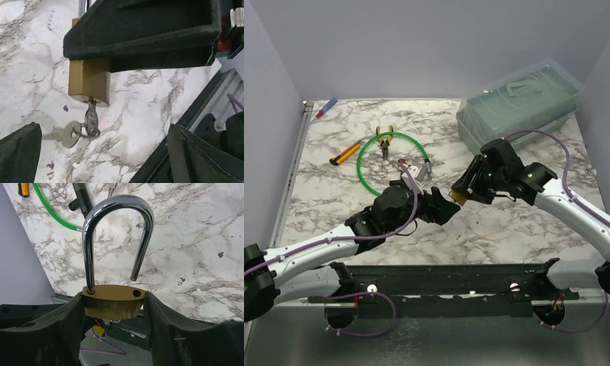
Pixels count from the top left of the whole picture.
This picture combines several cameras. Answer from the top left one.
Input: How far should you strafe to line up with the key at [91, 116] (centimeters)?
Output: 0.9 centimeters to the left
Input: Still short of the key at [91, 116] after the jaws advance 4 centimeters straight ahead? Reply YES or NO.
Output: NO
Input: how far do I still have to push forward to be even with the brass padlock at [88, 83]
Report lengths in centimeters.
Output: About 2.0 centimeters
